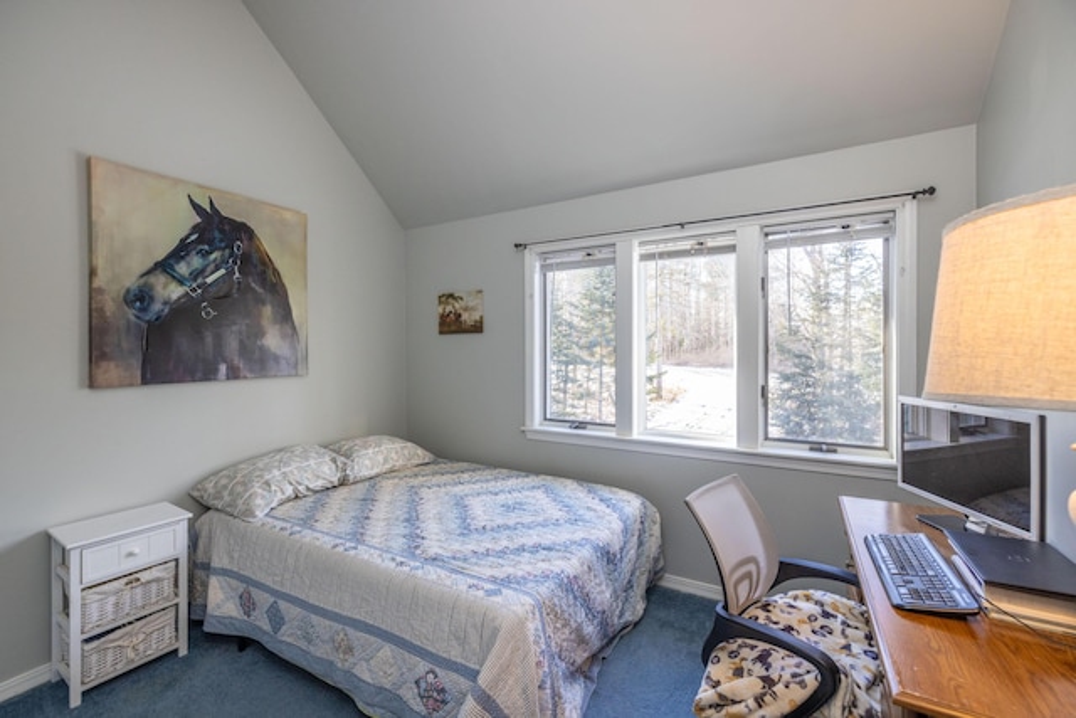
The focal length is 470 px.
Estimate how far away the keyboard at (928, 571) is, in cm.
116.0
